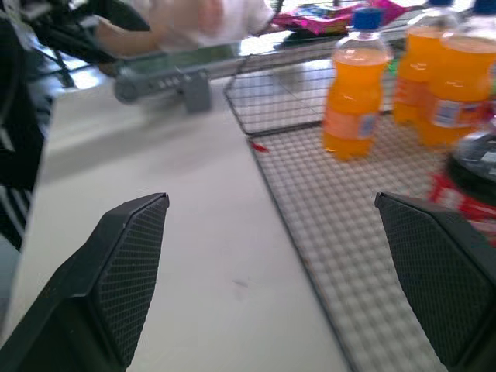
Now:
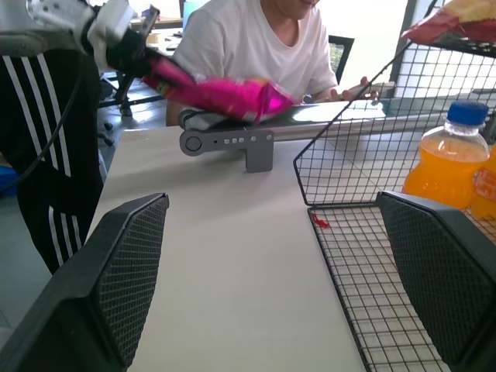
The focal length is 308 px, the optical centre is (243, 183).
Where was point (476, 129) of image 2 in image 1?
[375, 33]
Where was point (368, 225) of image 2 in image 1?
[303, 144]
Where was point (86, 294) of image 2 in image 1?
on the gripper
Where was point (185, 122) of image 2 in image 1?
[118, 71]
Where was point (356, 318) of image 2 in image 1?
[291, 220]
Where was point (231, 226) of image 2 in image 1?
[176, 164]
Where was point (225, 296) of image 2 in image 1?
[175, 222]
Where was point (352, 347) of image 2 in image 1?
[288, 242]
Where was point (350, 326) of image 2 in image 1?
[286, 226]
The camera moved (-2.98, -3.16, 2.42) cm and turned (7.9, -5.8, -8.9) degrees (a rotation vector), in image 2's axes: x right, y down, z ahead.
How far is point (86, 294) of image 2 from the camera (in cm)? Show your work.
Same point in image 1: it moves with the camera, so can't triangulate
Estimated depth ≈ 5.4 cm
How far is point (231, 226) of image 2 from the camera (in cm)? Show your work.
Same point in image 1: (176, 164)
Lens distortion: small
With the camera's turn undone = (176, 164) rotated by (-7.9, 5.8, 8.9) degrees = (208, 199)
Shift in y = 199 - 226 = -27 px
Pixels from centre = 199 - 183 = 16 px
Depth = (focal length * move down - pixels from centre * move ahead) / shift = (308 * (-3.16) - 16 * 2.42) / (-27) = (-973.28 - 38.72) / (-27) = -1012 / (-27) = 37.5 cm
